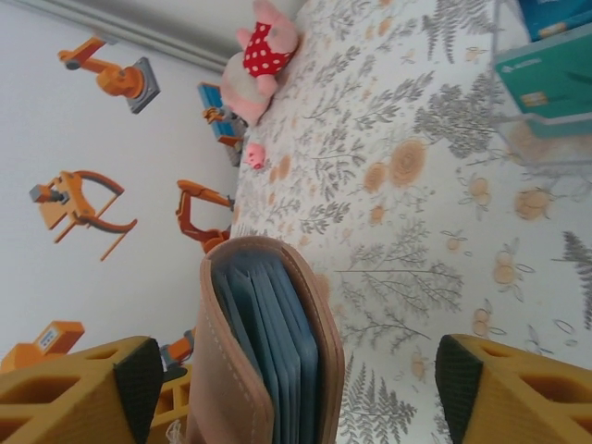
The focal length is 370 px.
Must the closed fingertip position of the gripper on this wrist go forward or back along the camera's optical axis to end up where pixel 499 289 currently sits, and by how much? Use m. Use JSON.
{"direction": "forward", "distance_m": 0.125}

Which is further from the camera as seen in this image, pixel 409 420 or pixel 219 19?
pixel 219 19

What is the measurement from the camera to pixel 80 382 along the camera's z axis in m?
0.07

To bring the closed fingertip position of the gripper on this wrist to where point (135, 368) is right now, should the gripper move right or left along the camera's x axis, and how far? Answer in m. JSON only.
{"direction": "left", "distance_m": 0.036}

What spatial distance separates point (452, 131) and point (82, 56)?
29.12 inches

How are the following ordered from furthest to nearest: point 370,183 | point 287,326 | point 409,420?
point 370,183, point 409,420, point 287,326

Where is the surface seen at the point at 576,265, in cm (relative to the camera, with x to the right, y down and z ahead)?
(14.3, 2.3, 18.4)

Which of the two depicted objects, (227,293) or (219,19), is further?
(219,19)

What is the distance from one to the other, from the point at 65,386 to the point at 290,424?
4.8 cm

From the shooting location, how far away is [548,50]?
0.16 meters

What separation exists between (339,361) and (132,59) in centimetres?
84.2

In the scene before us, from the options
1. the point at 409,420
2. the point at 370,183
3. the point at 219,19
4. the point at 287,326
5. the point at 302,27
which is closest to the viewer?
the point at 287,326

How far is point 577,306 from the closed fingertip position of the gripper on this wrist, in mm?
166

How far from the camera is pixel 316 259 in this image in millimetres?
417

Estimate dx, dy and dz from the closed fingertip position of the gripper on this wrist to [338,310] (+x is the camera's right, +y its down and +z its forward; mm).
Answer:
(40, 55, 270)

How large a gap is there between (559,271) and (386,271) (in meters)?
0.14

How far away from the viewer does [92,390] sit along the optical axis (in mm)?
65

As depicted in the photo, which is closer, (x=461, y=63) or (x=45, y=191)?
(x=461, y=63)

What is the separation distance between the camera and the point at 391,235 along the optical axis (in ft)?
1.02

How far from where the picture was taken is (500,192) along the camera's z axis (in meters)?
0.23

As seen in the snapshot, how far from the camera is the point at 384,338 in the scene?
0.30 m

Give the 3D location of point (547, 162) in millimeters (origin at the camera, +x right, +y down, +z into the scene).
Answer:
(142, -34, 206)

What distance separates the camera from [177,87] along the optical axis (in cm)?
79.4

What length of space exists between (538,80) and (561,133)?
0.116 ft

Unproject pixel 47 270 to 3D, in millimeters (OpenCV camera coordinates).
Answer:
(-453, 90, 656)

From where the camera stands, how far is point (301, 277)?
0.317 feet

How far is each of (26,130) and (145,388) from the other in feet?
2.50
